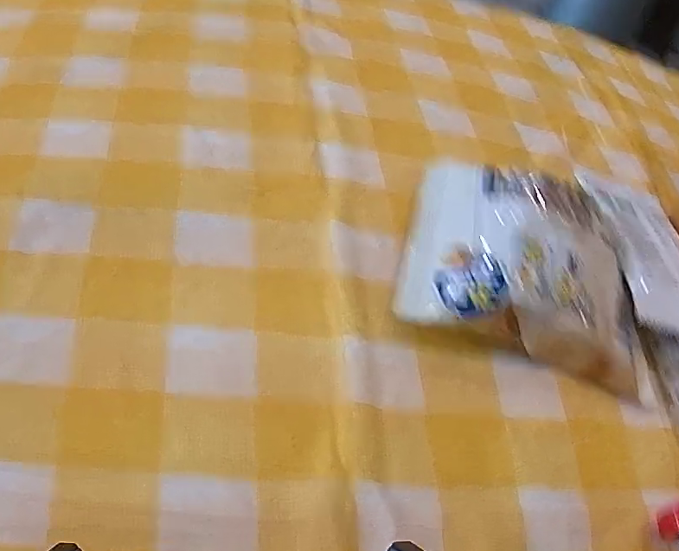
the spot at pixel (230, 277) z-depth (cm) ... 23.8
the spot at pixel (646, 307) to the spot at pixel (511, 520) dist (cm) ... 11.5
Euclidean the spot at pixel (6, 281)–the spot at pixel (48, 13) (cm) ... 20.3
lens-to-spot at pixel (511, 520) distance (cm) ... 20.7
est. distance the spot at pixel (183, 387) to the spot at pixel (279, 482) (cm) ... 4.5
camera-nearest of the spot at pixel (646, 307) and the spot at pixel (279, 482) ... spot at pixel (279, 482)
